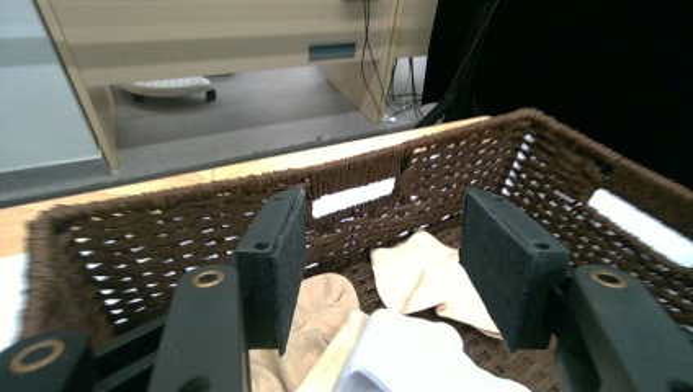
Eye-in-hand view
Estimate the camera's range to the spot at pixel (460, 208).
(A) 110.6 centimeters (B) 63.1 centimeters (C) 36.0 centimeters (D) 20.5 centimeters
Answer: C
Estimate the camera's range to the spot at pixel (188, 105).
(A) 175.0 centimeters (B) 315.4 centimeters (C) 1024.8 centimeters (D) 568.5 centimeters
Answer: A
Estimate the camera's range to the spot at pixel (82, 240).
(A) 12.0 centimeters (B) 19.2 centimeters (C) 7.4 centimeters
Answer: B
